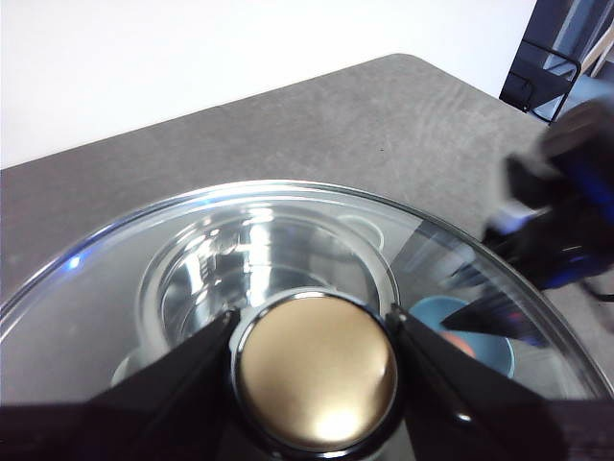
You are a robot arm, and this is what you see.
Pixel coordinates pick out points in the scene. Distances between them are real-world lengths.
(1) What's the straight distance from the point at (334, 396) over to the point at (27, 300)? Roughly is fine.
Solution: 127 mm
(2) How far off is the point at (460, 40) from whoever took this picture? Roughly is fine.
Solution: 1259 mm
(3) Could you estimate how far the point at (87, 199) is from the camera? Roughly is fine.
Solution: 650 mm
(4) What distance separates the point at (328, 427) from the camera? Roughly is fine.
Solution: 92 mm
